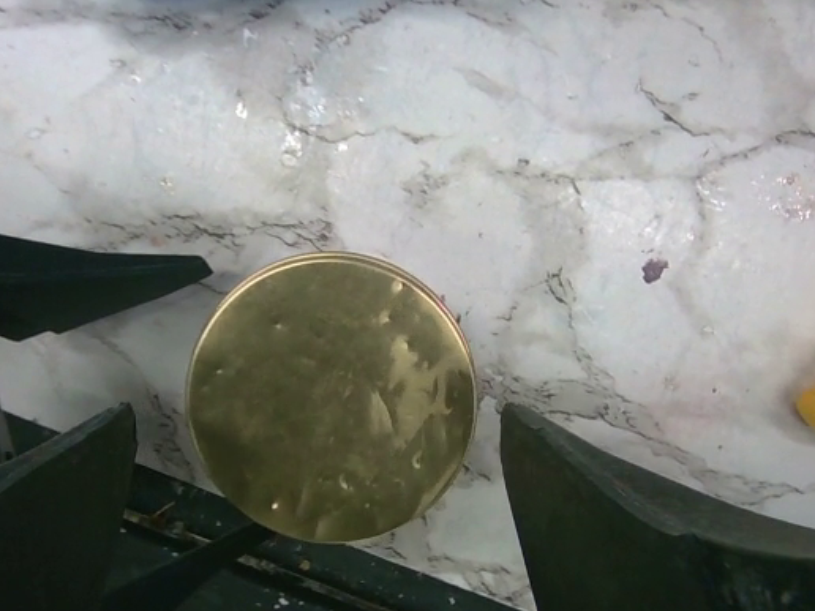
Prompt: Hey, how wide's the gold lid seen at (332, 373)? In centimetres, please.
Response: 8.1 centimetres

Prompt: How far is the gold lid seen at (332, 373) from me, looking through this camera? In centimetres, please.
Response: 17.3 centimetres

